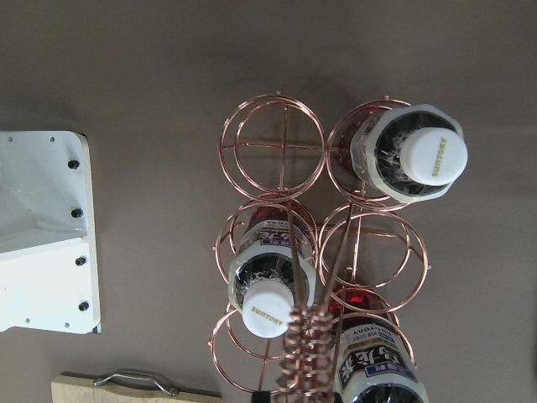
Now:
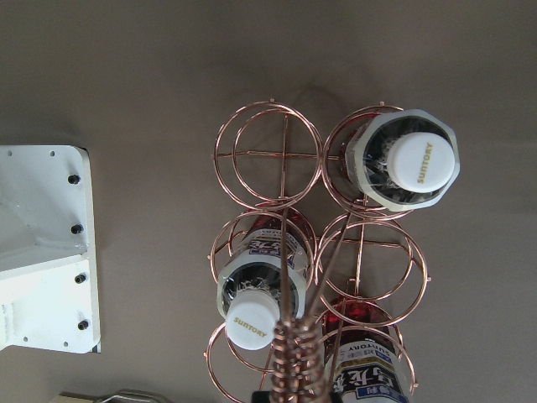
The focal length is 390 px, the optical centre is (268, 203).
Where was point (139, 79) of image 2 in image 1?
[140, 65]
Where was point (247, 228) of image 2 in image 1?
[247, 219]
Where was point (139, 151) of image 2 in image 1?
[140, 137]
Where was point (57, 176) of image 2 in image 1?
[57, 161]
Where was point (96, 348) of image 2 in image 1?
[96, 328]
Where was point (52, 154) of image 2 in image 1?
[52, 139]
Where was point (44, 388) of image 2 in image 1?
[45, 367]
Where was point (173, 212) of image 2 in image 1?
[173, 199]
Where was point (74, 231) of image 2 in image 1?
[74, 215]
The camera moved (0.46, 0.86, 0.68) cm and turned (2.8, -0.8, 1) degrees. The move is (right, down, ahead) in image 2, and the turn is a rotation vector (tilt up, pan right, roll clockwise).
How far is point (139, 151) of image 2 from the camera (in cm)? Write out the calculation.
In image 1: (140, 137)
Lens distortion: small
With the camera's turn undone = (140, 137) rotated by (-2.8, 0.8, -1) degrees = (146, 159)
Disparity in y = 159 - 151 = 8 px, too small to triangulate
Depth by eye ≈ 44.5 cm
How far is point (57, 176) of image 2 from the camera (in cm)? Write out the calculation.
In image 1: (57, 161)
Lens distortion: small
With the camera's turn undone = (57, 161) rotated by (-2.8, 0.8, -1) degrees = (64, 184)
Disparity in y = 184 - 176 = 8 px, too small to triangulate
Depth by eye ≈ 41.8 cm
